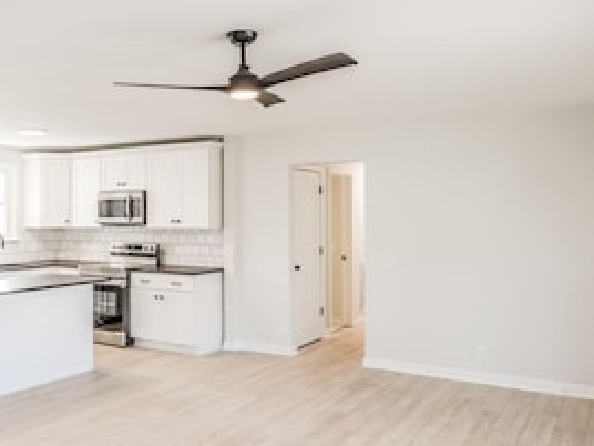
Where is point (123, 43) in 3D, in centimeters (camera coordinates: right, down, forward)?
(-92, -94, 298)

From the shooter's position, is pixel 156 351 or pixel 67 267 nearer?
pixel 156 351

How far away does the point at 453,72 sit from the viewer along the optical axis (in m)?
3.92

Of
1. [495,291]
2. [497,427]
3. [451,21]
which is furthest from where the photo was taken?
[495,291]

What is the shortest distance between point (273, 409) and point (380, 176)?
98.5 inches

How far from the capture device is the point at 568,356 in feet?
17.5

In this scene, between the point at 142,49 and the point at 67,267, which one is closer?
the point at 142,49

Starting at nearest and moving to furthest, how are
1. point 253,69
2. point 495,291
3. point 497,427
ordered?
point 253,69
point 497,427
point 495,291

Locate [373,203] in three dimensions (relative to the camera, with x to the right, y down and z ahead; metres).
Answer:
(0.70, -0.21, 6.02)

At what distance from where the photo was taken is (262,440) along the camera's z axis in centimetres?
404

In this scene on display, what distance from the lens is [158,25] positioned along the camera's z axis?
2723mm

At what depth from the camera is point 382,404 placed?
4.90 metres

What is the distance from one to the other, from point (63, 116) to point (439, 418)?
3.94 meters

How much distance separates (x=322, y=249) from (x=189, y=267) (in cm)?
160

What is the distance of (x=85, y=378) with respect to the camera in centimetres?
534

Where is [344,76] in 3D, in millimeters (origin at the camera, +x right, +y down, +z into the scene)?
(280, -947, 3881)

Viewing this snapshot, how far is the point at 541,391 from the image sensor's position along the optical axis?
5.42 meters

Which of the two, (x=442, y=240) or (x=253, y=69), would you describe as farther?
(x=442, y=240)

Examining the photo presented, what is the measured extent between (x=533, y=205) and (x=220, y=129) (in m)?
3.02

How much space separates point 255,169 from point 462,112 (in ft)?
7.46

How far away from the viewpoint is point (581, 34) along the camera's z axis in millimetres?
3225

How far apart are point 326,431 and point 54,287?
2.65m

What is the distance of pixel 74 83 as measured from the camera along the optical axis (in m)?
3.81
